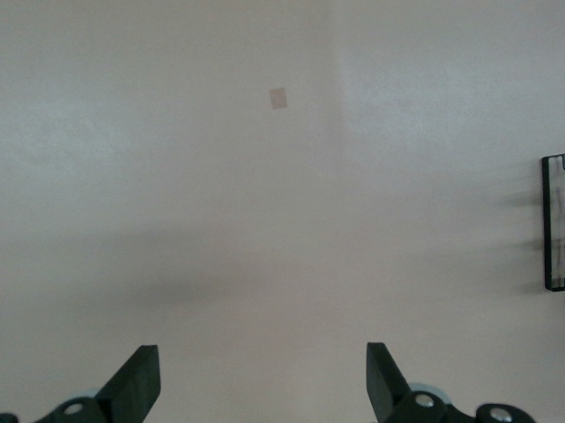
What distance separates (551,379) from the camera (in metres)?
0.602

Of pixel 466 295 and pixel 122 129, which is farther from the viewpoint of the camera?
pixel 466 295

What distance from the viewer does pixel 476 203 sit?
1.846ft

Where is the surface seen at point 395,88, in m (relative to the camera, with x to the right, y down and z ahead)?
(0.175, -0.190, 0.540)

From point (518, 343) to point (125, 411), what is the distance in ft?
2.235

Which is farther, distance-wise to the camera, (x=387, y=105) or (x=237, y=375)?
(x=237, y=375)

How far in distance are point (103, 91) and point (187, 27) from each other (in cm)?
16.0

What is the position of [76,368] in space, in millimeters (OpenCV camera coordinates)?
(-353, 269, 597)

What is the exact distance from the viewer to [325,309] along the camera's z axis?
0.585 m

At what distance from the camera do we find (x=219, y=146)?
55.1 centimetres

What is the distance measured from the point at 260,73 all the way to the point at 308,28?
3.86 inches

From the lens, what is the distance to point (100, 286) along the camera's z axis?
580 millimetres

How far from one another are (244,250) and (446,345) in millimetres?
384

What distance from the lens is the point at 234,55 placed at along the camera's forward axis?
1.750 feet

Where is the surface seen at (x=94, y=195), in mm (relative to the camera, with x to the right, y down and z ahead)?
(-299, -26, 560)

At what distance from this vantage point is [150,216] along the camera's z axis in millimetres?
565

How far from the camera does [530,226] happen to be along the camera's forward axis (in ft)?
1.862

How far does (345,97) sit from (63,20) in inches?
17.21

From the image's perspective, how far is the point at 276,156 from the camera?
55.3 cm

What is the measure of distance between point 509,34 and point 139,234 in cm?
65.3

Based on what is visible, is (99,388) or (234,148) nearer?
(234,148)
